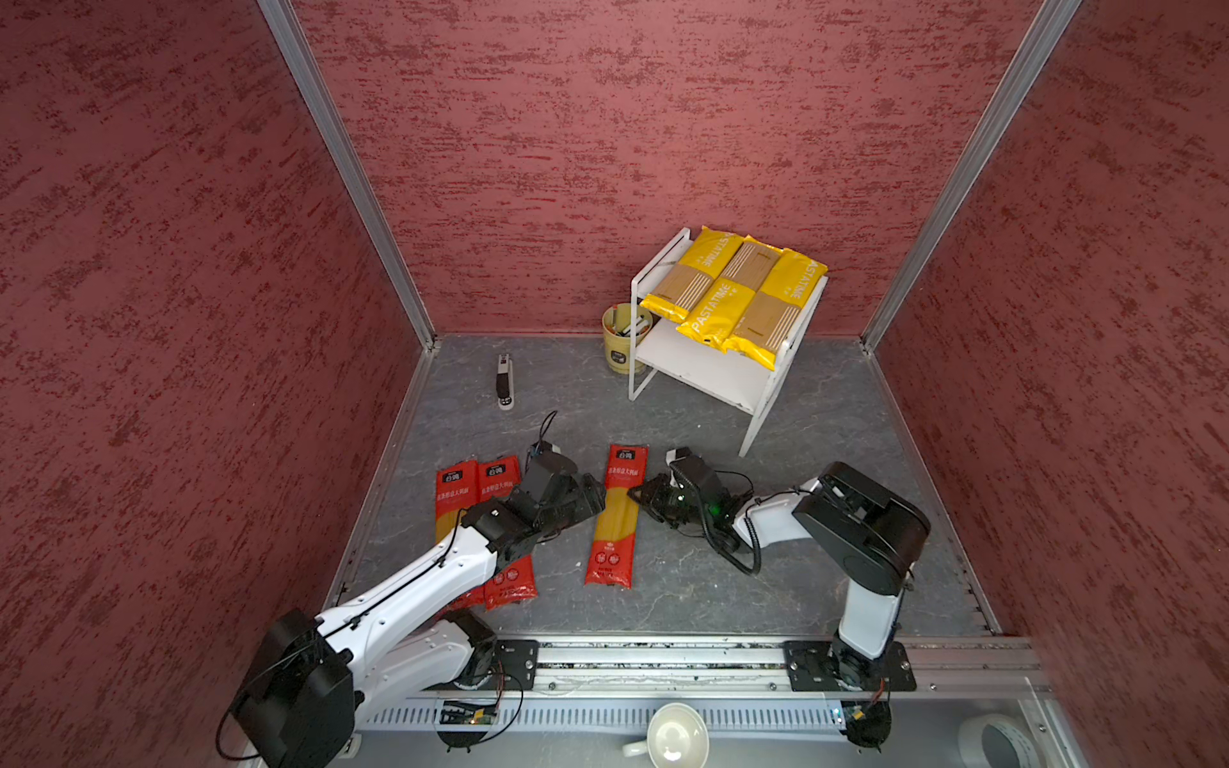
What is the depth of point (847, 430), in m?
1.056
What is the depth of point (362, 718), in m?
0.483
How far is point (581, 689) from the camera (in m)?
0.735
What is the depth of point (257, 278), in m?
0.688
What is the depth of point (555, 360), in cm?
118.2
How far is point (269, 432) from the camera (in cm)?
72.1
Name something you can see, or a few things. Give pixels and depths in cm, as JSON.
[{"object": "white cup", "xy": [677, 731], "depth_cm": 69.7}, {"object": "black white stapler", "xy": [505, 366], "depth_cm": 111.3}, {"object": "aluminium mounting rail", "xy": [606, 665], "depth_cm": 76.7}]
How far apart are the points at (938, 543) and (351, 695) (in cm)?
97.7
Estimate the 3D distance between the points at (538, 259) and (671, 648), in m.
0.838
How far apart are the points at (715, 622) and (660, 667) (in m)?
0.117
